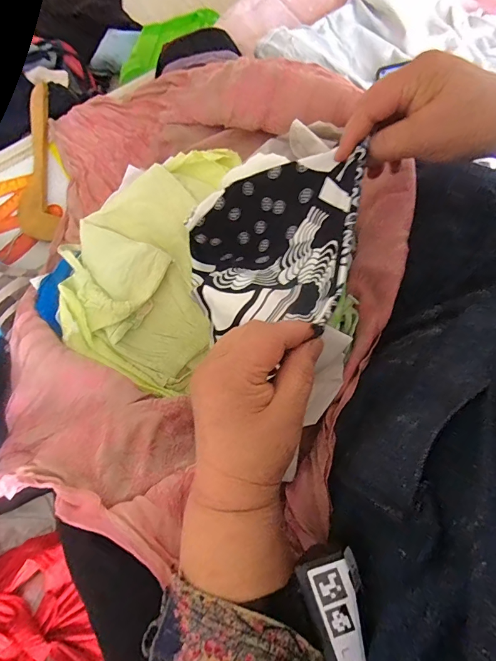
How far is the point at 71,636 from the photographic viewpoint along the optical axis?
0.346 meters

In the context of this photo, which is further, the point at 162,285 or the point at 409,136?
the point at 162,285

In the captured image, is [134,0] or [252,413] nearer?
[252,413]

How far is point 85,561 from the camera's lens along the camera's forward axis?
31.9cm

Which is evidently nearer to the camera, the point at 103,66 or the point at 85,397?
the point at 85,397

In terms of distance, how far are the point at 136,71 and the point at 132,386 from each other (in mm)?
747

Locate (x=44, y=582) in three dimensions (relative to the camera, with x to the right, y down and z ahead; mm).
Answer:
(-205, 253, 365)

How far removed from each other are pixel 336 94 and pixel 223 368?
0.359 m

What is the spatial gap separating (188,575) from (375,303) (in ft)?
0.874

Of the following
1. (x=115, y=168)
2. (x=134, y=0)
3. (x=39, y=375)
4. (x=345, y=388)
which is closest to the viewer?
(x=345, y=388)

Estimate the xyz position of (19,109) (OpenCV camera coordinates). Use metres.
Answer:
(-0.434, -0.420, 0.692)

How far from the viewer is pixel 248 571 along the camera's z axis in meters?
0.204

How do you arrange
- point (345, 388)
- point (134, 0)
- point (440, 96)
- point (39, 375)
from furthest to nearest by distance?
1. point (134, 0)
2. point (39, 375)
3. point (345, 388)
4. point (440, 96)

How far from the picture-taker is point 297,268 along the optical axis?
1.089ft

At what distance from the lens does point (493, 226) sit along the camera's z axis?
341 millimetres

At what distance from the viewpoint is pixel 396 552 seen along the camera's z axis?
0.655 feet

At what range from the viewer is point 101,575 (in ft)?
1.045

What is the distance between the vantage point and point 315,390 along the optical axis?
322 mm

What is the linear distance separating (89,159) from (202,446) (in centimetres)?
52.4

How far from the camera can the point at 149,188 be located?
1.373 feet

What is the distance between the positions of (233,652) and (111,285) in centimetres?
33.4

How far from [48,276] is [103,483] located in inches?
10.04

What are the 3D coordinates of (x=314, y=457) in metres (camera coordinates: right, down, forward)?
(0.055, 0.105, 0.301)
